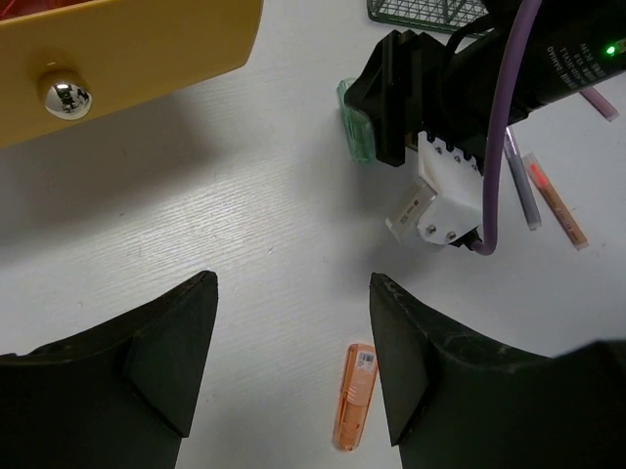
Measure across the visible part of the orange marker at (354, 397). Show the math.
Actual size: about 2.5 cm
Edge pixels: (341, 395), (370, 400)
Size in pixels = sqrt((370 - 341)^2 + (400 - 395)^2) = 29 px
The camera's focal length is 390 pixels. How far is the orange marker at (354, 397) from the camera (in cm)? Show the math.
Distance from the camera = focal length * actual size / size in pixels = 390 * 2.5 / 29 = 33.6 cm
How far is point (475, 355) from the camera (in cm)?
6.9
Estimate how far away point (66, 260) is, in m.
0.291
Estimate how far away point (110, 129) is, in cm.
31.6
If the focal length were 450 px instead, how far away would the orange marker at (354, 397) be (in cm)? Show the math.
Distance from the camera = focal length * actual size / size in pixels = 450 * 2.5 / 29 = 38.8 cm
